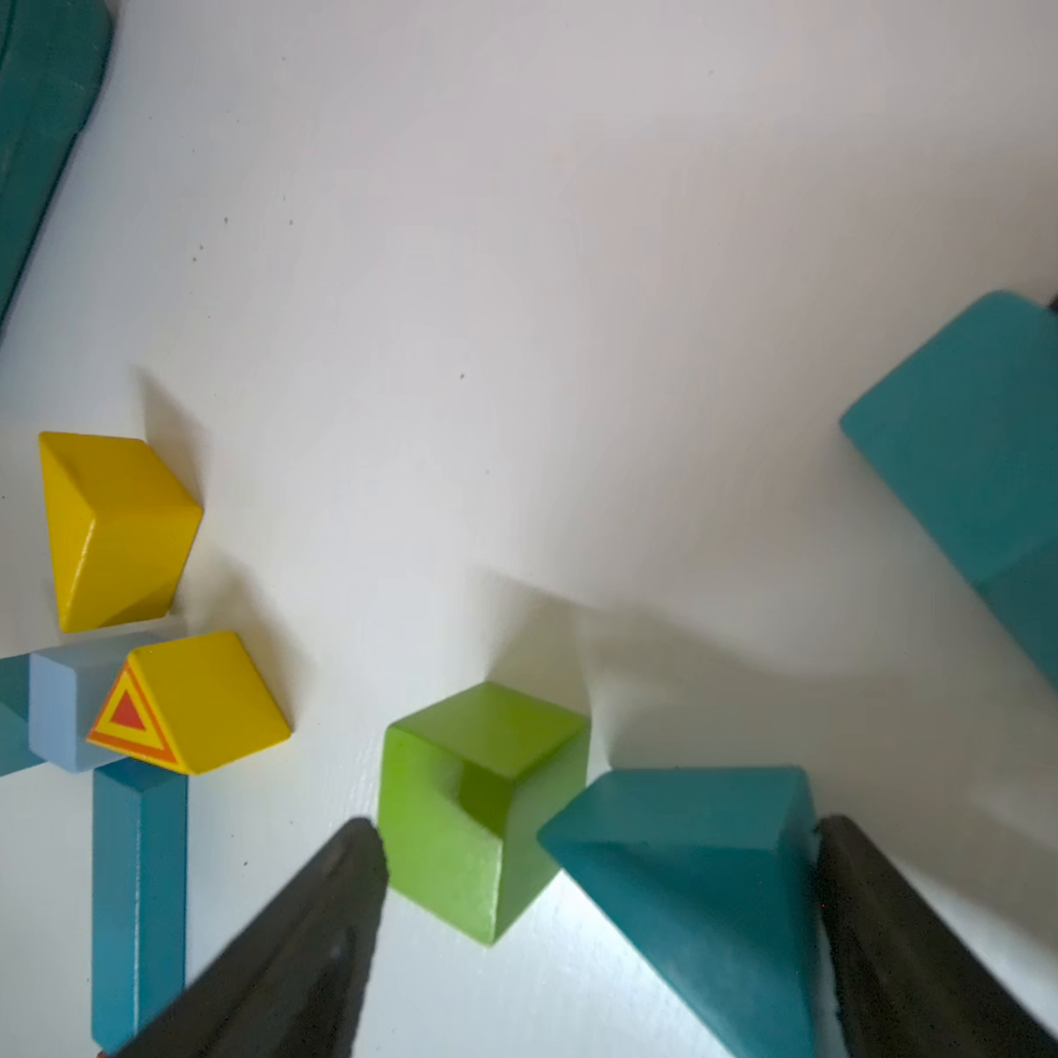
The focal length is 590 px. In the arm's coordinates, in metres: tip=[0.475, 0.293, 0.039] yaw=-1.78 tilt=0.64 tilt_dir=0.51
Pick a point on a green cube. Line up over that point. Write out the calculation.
Green cube: pixel (474, 807)
Spot straight below the gripper: (590, 858)
Gap right in the image ~ -0.021 m
Gap up in the image ~ 0.004 m
Image right, in the arm's axes = (cos(yaw), sin(yaw)) = (cos(-1.78), sin(-1.78)) = (-0.208, -0.978)
Image up, in the arm's axes = (-sin(yaw), cos(yaw)) = (0.978, -0.208)
Move = gap right * image right + gap up * image up = -0.021 * (-0.208, -0.978) + 0.004 * (0.978, -0.208) = (0.008, 0.020) m
New position = tip + move = (0.475, 0.293) + (0.008, 0.020) = (0.483, 0.313) m
Distance to move = sqrt(0.008**2 + 0.020**2) = 0.022 m
Lined up to begin with (within 0.02 m)? 0.022 >= 0.02, so no
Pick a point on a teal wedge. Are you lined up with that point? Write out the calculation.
Teal wedge: pixel (690, 880)
Spot straight below the gripper: (590, 858)
Gap right in the image ~ 0.017 m
Gap up in the image ~ 0.003 m
Image right, in the arm's axes = (cos(yaw), sin(yaw)) = (cos(-1.78), sin(-1.78)) = (-0.208, -0.978)
Image up, in the arm's axes = (-sin(yaw), cos(yaw)) = (0.978, -0.208)
Move = gap right * image right + gap up * image up = 0.017 * (-0.208, -0.978) + 0.003 * (0.978, -0.208) = (-0.001, -0.017) m
New position = tip + move = (0.475, 0.293) + (-0.001, -0.017) = (0.474, 0.276) m
Distance to move = sqrt((-0.001)**2 + (-0.017)**2) = 0.017 m
Lined up (within 0.02 m)? 0.017 < 0.02, so yes
